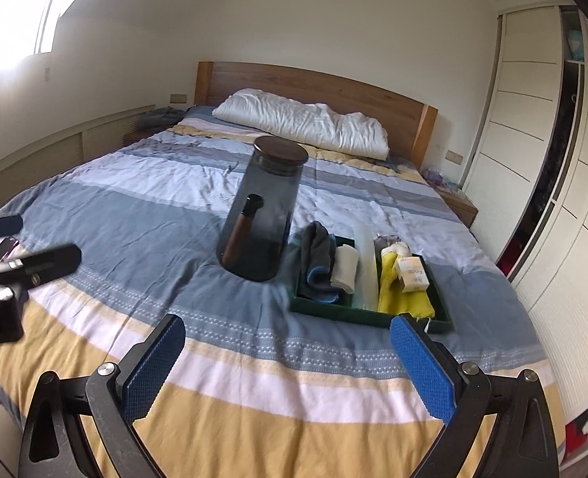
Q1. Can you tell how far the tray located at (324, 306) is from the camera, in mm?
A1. I'd estimate 409 mm.

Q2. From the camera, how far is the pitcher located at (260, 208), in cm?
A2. It's about 40.7 cm away.

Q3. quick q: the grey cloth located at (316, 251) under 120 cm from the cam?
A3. Yes

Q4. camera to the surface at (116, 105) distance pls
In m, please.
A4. 1.325 m or so.

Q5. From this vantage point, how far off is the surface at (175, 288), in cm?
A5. Looks like 39.9 cm.

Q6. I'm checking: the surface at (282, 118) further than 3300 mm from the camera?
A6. No

